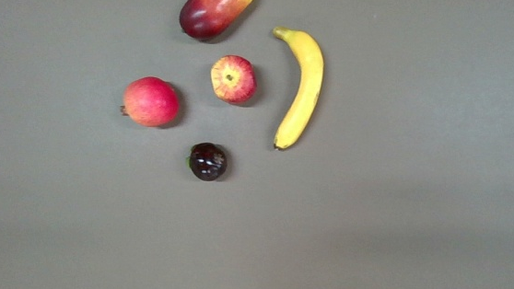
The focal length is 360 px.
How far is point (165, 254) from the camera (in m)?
0.62
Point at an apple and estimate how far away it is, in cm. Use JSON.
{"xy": [232, 78], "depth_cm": 52.0}
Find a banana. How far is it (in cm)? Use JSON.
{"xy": [301, 84], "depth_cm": 55.1}
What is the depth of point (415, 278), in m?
0.62
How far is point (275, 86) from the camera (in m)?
0.58
